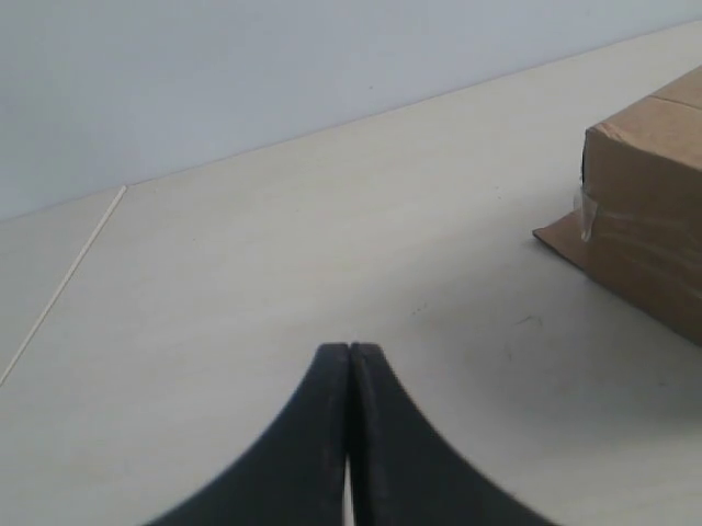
The depth of the spot at pixel (x=443, y=465) is 72 mm.
Measured point to point, the spot at pixel (x=441, y=278) and the spot at pixel (x=443, y=465) are 318 mm apart.
Measured from the camera, the spot at pixel (x=667, y=319) is 294 mm away.
The spot at pixel (x=667, y=319) and the spot at pixel (x=299, y=352) are 221 mm apart.
